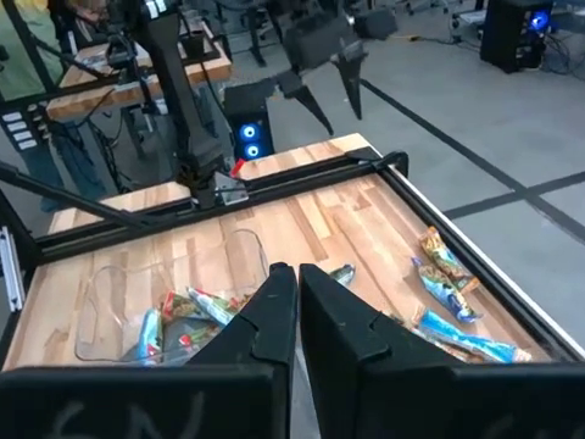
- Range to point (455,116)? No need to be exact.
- 2.8 meters
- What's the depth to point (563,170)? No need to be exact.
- 2.2 meters
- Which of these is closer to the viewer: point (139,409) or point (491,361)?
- Point (139,409)
